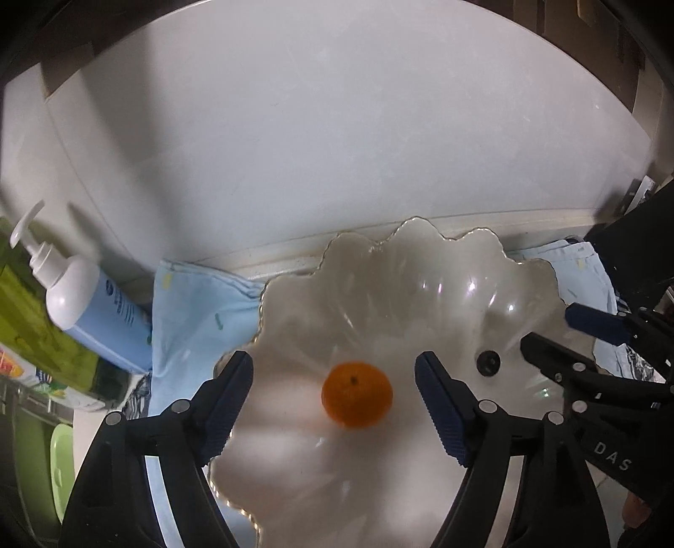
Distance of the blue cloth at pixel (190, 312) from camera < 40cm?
yes
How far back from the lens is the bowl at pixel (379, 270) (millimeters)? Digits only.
200
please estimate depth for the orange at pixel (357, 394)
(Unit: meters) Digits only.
0.147
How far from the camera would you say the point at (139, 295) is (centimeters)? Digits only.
19.5
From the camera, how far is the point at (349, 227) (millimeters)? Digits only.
207
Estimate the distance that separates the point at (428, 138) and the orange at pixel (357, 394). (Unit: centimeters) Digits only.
17.5
